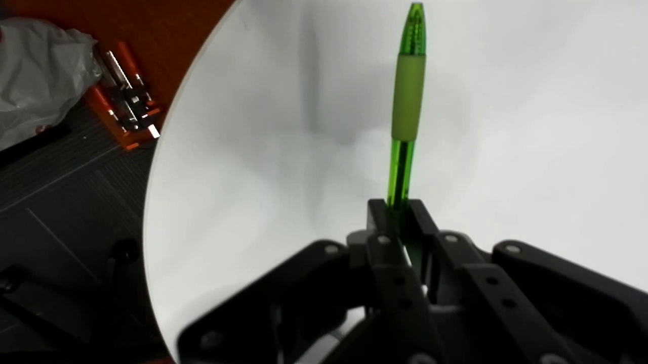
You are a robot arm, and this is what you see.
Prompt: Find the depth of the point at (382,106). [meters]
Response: I'd estimate 0.249 m.

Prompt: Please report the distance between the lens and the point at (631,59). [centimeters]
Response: 24.5 cm.

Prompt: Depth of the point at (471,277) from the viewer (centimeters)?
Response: Approximately 9.9 cm.

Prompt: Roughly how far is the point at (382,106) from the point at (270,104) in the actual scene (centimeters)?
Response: approx 7.5 cm

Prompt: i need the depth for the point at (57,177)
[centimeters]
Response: Close to 101.2 cm.

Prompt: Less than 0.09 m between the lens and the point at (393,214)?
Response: Nope

